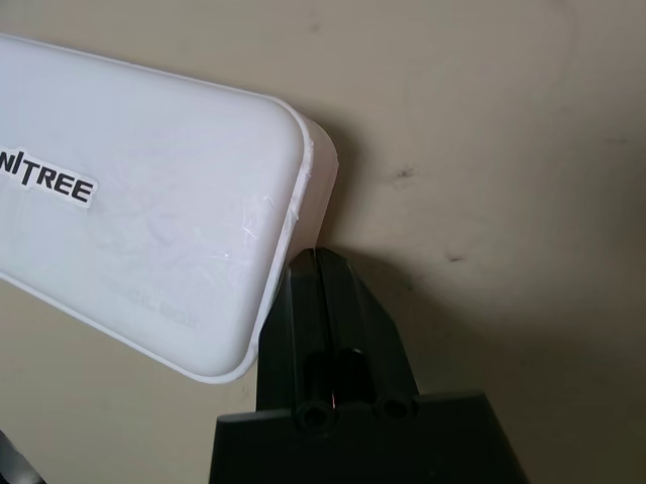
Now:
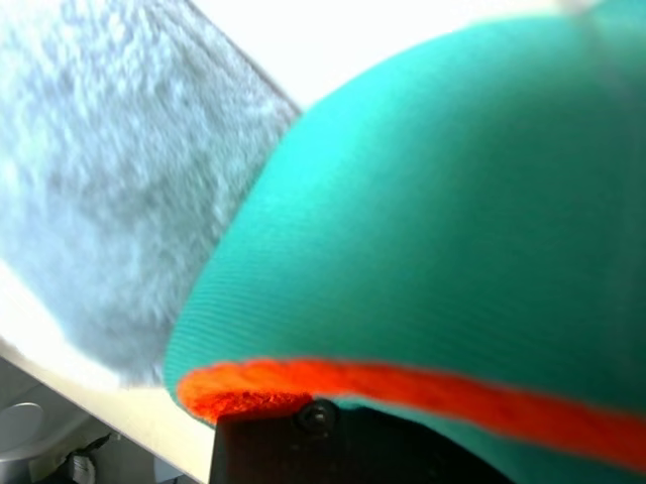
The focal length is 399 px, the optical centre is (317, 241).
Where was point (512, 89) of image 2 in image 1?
out of view
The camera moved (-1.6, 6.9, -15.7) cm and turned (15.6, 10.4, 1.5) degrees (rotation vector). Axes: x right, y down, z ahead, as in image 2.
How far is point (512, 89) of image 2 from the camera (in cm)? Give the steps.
In image 1: out of view, so can't triangulate
Depth by eye ≈ 8.1 cm
